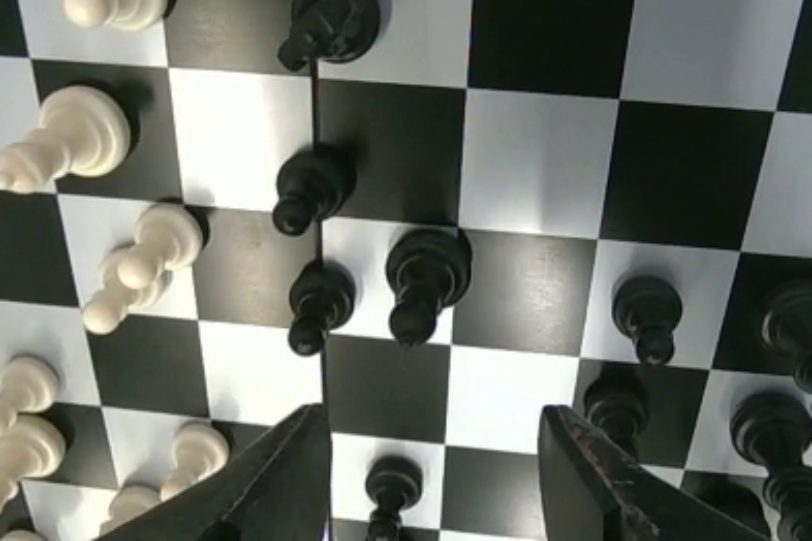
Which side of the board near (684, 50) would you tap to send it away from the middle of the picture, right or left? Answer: left
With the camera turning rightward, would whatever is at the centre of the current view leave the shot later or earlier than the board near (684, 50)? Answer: earlier
